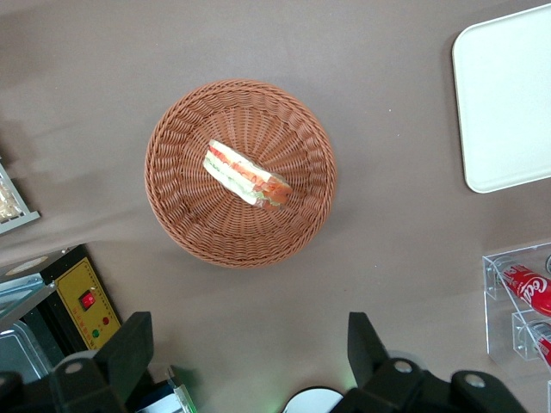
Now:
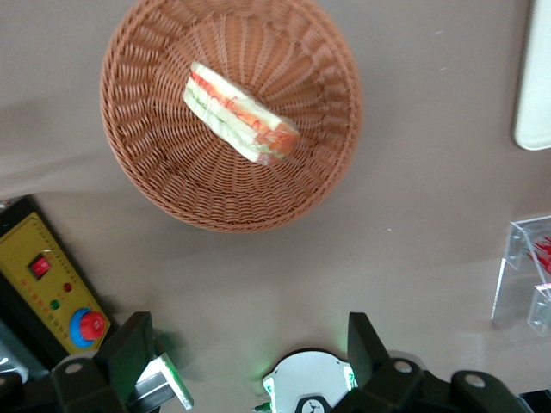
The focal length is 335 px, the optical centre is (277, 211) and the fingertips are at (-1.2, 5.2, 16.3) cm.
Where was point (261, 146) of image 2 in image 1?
[257, 193]
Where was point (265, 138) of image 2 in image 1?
[260, 187]
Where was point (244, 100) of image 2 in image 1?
[246, 163]
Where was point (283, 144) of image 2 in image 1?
[276, 193]
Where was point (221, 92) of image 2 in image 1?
[230, 158]
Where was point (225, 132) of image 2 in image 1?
[232, 185]
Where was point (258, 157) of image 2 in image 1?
[256, 200]
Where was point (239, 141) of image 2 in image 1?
[242, 191]
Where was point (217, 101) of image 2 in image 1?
[227, 164]
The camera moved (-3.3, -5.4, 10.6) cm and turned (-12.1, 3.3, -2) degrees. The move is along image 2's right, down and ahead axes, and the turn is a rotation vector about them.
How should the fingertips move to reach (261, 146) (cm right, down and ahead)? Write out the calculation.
In image 1: (257, 193)
Lens distortion: small
Corrected for the turn = (257, 193) rotated by (12.1, -3.3, 2) degrees = (238, 119)
Shift in y = 119 - 146 = -27 px
Pixels from centre = 119 - 211 = -92 px
Depth = (focal length × move down - pixels from centre × move ahead) / shift = (335 × (-5.4) - (-92) × 10.6) / (-27) = (-1809 - (-975.2)) / (-27) = -833.8 / (-27) = 30.9 cm
Right of the camera = (x - centre x) × depth / focal length = (261 - 277) × 30.9 / 335 = -1.5 cm
Down from the camera = (y - centre y) × depth / focal length = (146 - 211) × 30.9 / 335 = -6.0 cm
From the fingertips = (right, down, depth) - fingertips = (-1.5, -6.0, 30.9) - (-1.2, 5.2, 16.3) = (-0.3, -11.2, 14.6) cm
Is that point where the fingertips would close? no
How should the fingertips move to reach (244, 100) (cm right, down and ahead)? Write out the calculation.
In image 1: (246, 163)
Lens distortion: small
Corrected for the turn = (246, 163) rotated by (12.1, -3.3, 2) degrees = (227, 85)
Shift in x = 227 - 244 = -17 px
Pixels from centre = 227 - 277 = -50 px
Depth = (focal length × move right - pixels from centre × move ahead) / shift = (335 × (-3.3) - (-50) × 10.6) / (-17) = (-1105.5 - (-530)) / (-17) = -575.5 / (-17) = 33.9 cm
Right of the camera = (x - centre x) × depth / focal length = (244 - 277) × 33.9 / 335 = -3.3 cm
Down from the camera = (y - centre y) × depth / focal length = (100 - 211) × 33.9 / 335 = -11.2 cm
From the fingertips = (right, down, depth) - fingertips = (-3.3, -11.2, 33.9) - (-1.2, 5.2, 16.3) = (-2.1, -16.4, 17.6) cm
Is that point where the fingertips would close? no
